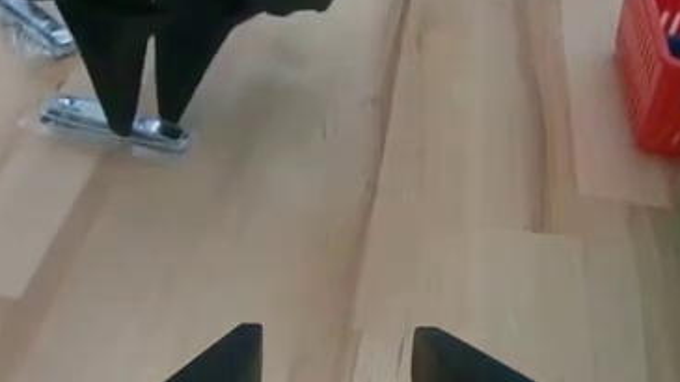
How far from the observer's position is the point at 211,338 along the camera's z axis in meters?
0.231

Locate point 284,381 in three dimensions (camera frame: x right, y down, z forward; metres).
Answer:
(-0.021, 0.071, 0.220)

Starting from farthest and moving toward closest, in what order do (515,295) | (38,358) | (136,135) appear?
(136,135) → (515,295) → (38,358)

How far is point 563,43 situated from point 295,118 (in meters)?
0.168

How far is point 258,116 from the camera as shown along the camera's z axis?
1.052ft

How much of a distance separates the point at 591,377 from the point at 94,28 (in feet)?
0.787

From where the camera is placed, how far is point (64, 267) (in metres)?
0.251

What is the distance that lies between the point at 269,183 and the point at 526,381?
21.6 cm

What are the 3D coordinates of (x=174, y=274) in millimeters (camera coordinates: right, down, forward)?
(-71, 36, 251)

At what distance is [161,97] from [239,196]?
2.75 inches

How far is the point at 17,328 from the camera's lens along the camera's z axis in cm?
23.0

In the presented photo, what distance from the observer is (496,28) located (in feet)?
1.245

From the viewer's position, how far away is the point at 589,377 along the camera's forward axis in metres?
0.227

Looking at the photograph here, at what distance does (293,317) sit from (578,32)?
25.7cm

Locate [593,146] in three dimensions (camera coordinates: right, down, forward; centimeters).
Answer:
(12.4, -2.1, 31.2)

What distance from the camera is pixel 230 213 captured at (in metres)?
0.275

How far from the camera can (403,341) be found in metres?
0.234

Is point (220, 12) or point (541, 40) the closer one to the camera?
point (220, 12)

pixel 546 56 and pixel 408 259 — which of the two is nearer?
pixel 408 259

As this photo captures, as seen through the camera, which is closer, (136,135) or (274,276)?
(274,276)

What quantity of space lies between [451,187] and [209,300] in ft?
0.410

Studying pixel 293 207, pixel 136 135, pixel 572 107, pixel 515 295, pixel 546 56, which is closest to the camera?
pixel 515 295

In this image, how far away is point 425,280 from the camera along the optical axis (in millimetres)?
254
